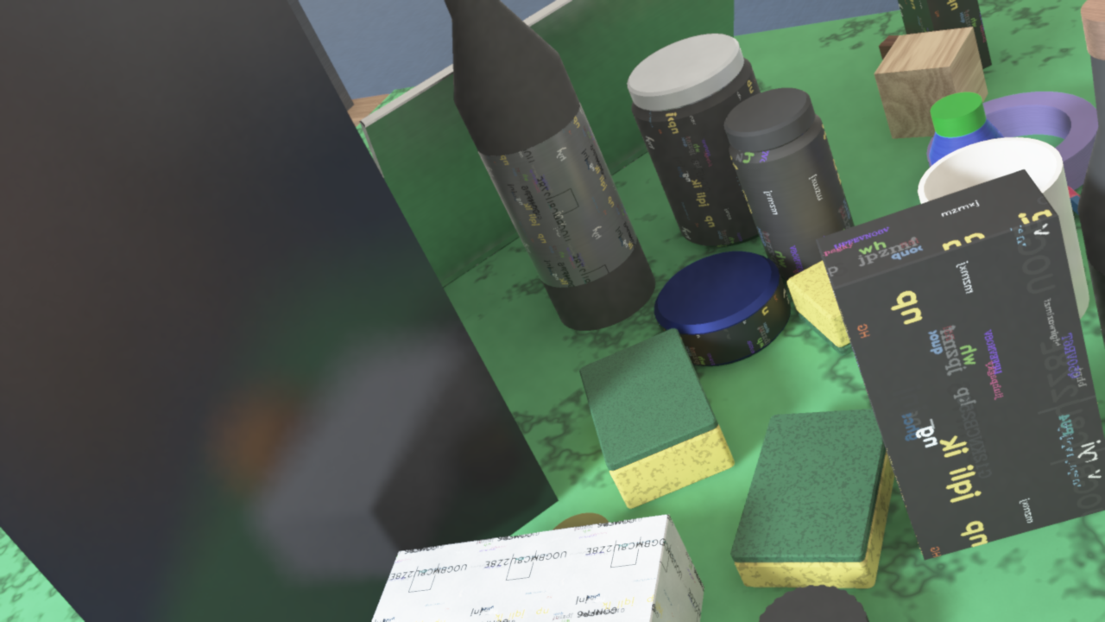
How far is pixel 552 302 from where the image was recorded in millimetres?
922

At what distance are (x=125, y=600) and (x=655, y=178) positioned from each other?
56.0cm

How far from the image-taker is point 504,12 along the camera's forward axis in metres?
0.771

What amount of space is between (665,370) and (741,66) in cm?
23.5

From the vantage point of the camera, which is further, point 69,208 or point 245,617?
point 245,617

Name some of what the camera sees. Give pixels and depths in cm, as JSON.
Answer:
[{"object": "sponge", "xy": [653, 419], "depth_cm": 70.0}, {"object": "jar", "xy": [787, 176], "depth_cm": 76.0}]

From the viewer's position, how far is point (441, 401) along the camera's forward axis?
2.212 feet

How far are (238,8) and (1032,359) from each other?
386mm

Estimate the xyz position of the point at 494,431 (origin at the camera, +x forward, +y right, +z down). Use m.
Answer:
(0.697, -0.033, 0.069)

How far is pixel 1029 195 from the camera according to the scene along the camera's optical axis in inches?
19.82

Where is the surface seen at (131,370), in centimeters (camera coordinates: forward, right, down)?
(58.8, -20.3, 2.9)

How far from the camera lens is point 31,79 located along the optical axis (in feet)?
1.726

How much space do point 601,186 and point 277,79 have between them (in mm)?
299

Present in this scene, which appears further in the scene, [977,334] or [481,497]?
[481,497]

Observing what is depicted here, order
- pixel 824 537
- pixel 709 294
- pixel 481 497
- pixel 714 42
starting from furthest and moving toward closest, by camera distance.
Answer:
pixel 714 42 > pixel 709 294 > pixel 481 497 > pixel 824 537

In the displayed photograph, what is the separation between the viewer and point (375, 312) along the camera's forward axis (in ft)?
2.092

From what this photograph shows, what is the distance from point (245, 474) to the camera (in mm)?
634

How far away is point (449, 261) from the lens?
0.991 meters
